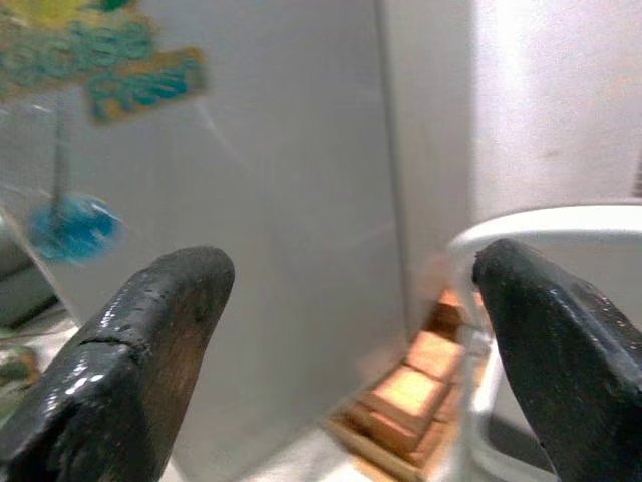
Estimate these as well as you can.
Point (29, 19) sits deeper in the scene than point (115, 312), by 206 millimetres.
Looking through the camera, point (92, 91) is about 300 millimetres away.
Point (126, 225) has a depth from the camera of 343 millimetres.
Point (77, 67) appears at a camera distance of 291 millimetres.
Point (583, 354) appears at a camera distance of 63 millimetres.
